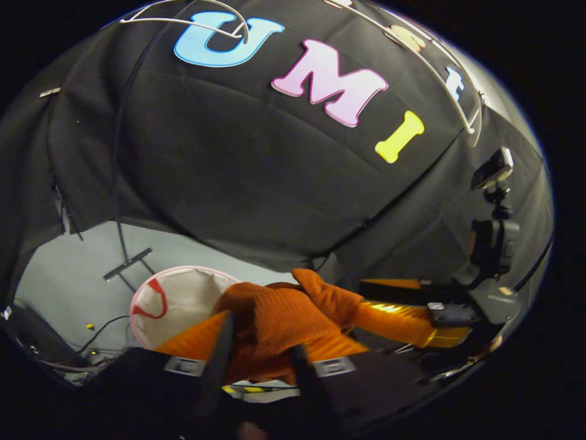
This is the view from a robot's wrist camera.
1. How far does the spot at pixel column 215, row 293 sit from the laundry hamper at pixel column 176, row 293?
135 mm
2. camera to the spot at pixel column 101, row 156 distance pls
522 mm
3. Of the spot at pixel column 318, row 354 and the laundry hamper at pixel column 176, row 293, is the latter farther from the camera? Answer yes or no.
yes
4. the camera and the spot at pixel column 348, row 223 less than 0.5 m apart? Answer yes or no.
no
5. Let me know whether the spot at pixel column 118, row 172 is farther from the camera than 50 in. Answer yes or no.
no
